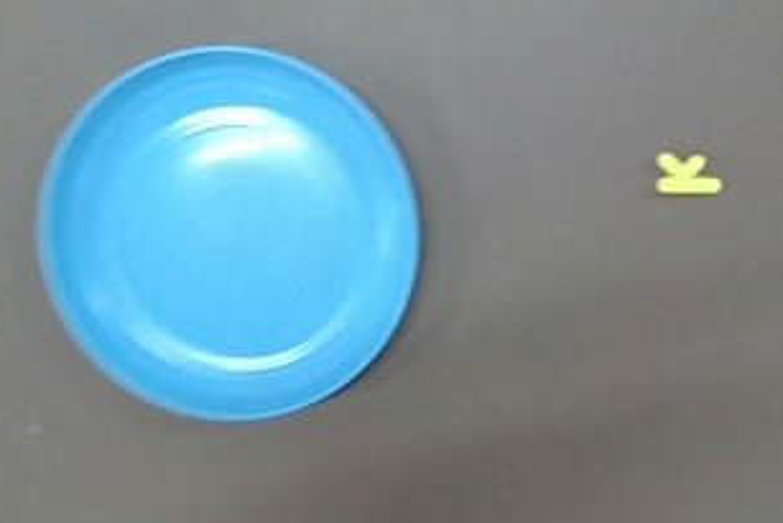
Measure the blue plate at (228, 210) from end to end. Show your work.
Real span: about 20.0 cm
Edges: (39, 233), (419, 233)
Span in pixels = 419 - 39 = 380 px
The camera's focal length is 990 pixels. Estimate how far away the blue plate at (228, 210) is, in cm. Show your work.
Depth = focal length * real span / span in pixels = 990 * 20.0 / 380 = 52.1 cm
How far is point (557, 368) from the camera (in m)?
0.56
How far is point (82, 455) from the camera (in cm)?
56.0
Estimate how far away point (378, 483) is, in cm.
56.5
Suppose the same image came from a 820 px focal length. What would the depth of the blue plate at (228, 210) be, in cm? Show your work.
Depth = focal length * real span / span in pixels = 820 * 20.0 / 380 = 43.2 cm
